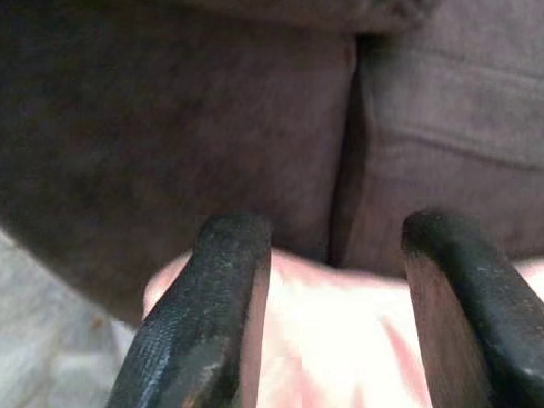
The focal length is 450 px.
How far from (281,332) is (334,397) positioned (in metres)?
0.042

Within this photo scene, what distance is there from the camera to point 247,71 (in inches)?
7.93

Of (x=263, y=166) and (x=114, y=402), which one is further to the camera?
(x=263, y=166)

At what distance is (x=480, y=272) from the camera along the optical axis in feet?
0.218

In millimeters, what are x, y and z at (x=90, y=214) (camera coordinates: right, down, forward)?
(-107, 6, 273)

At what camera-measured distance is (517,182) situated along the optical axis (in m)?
0.241

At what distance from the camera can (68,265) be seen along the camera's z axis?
1.062ft

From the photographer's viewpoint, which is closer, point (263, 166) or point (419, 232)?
point (419, 232)

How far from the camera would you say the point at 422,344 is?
90 millimetres

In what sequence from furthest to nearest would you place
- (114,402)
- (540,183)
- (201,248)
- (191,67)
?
1. (540,183)
2. (191,67)
3. (201,248)
4. (114,402)

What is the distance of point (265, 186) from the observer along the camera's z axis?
26.0 centimetres

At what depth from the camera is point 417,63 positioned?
20.7cm

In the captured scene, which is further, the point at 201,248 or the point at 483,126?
the point at 483,126

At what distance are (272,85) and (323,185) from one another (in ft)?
0.263

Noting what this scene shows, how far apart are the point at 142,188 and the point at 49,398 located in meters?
0.412

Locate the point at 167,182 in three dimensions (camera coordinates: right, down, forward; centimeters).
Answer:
(-5.8, -1.2, 25.2)

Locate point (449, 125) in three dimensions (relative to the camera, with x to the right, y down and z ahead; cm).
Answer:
(8.8, -4.0, 21.6)

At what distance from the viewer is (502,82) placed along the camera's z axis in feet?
0.694

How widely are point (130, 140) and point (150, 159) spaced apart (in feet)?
0.050

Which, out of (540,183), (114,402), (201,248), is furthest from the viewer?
(540,183)

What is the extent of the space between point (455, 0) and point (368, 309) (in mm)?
167

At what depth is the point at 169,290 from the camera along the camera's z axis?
0.069m
